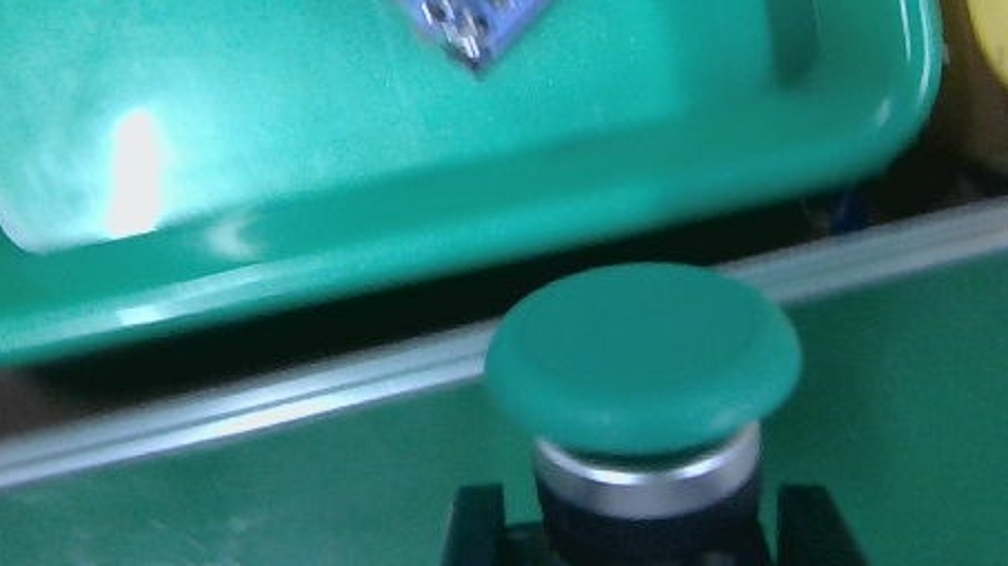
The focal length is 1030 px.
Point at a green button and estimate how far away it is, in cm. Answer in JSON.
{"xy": [631, 358], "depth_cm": 13.3}
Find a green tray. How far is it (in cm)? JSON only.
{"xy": [132, 125], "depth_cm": 25.2}
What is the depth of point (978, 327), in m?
0.196
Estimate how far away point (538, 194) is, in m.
0.247
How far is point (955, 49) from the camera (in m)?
0.250
